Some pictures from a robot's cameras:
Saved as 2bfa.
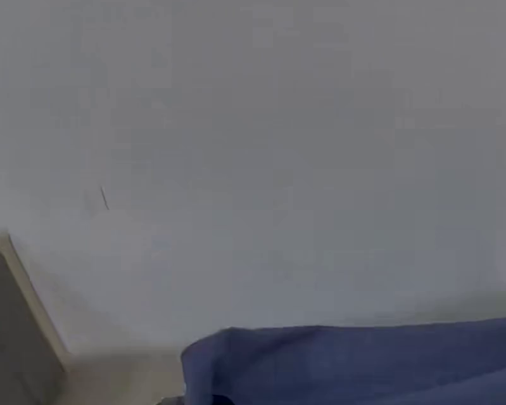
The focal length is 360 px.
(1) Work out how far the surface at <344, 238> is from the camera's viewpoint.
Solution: ~67.1 centimetres
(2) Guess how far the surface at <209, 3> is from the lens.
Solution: ~53.5 centimetres
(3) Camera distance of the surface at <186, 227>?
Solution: ~66.8 centimetres
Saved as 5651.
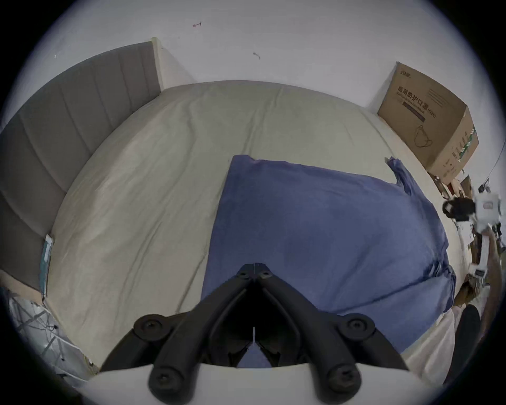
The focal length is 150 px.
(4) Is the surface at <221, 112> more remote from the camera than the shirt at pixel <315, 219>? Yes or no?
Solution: yes
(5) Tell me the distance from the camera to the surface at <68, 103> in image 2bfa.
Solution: ~58.9 centimetres
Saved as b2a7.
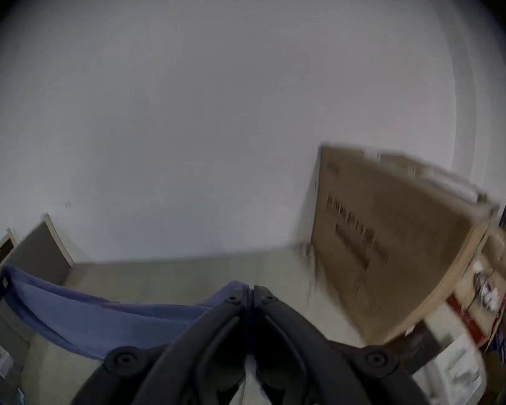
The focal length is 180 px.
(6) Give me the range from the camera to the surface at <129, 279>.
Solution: ~60.4 centimetres
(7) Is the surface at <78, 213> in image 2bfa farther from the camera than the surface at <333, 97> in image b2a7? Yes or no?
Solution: yes
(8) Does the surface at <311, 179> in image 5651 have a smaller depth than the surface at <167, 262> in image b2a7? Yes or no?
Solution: yes
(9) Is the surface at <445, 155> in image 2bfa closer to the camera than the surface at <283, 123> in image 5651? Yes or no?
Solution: no
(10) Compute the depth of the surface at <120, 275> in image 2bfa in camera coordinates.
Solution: ~70.8 centimetres
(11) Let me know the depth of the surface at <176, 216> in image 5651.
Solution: ~20.1 centimetres
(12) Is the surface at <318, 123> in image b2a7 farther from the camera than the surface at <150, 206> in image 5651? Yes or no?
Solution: yes
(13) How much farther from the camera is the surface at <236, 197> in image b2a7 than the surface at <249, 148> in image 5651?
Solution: 40.2 centimetres
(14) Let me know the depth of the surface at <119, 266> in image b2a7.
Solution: ~66.8 centimetres
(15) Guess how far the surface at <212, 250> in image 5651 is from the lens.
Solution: ~17.9 centimetres
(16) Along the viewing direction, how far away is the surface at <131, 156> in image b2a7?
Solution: ~55.5 centimetres
